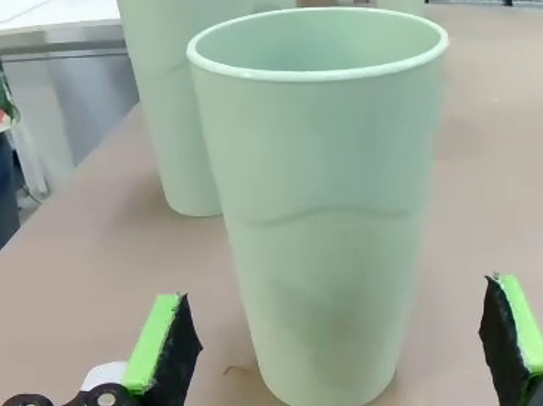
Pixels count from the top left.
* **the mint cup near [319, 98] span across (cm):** 7
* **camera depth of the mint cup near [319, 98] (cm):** 15
